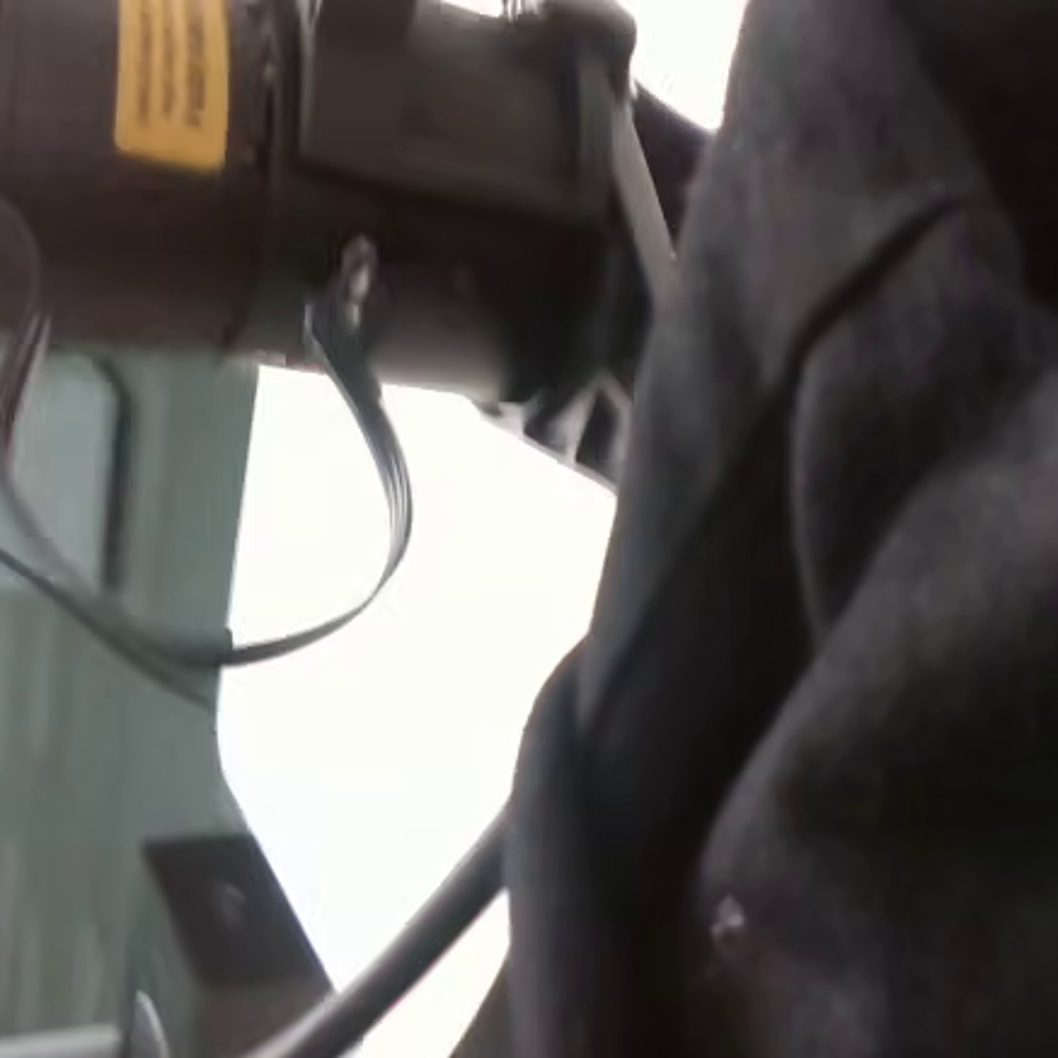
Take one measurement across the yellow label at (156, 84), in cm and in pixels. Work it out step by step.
True span ≈ 1.5 cm
Edge pixels: (117, 84), (228, 84)
Span in the image = 228 - 117 = 111 px
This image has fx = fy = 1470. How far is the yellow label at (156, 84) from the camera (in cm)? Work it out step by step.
Distance from the camera = focal length * true span / span in the image = 1470 * 1.5 / 111 = 19.9 cm
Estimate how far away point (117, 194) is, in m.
0.206
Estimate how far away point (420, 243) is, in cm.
22.6
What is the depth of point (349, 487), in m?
0.555
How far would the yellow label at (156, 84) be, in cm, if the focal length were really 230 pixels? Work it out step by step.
Distance from the camera = focal length * true span / span in the image = 230 * 1.5 / 111 = 3.1 cm
